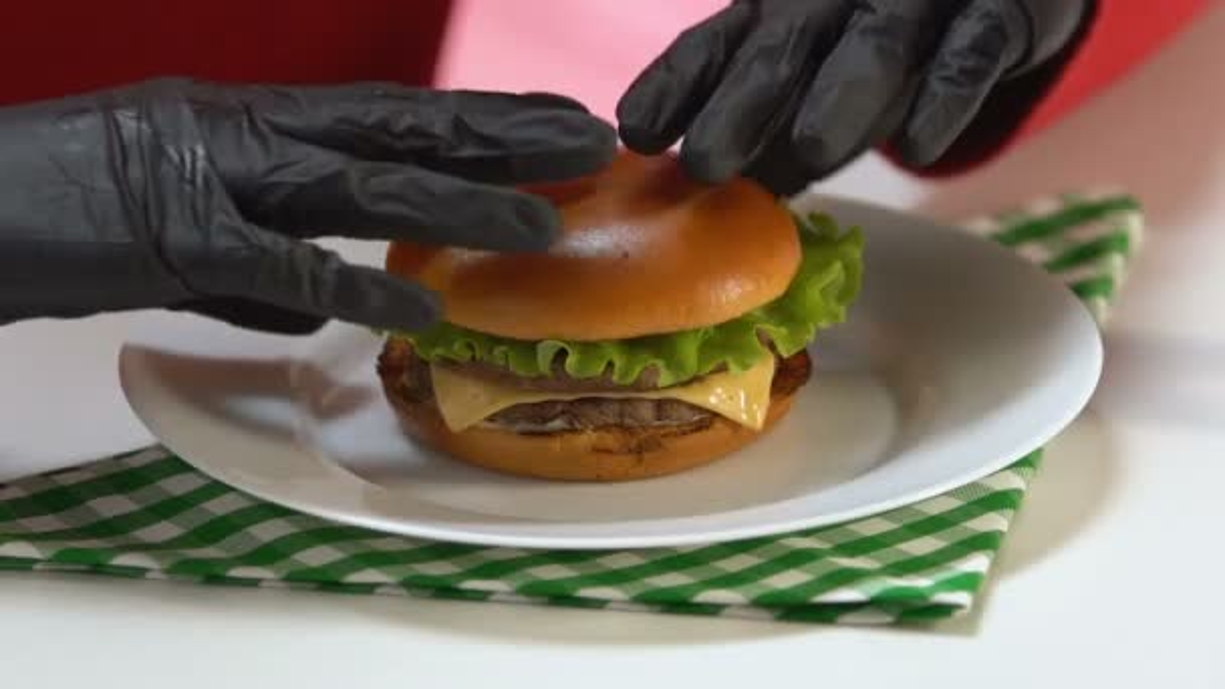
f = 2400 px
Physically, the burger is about 12.7cm in length.
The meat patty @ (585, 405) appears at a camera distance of 61.7cm.
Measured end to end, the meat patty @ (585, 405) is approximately 10.6cm.
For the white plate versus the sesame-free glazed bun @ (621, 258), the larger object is the white plate.
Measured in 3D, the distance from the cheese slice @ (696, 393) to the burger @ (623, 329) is 3.2cm.
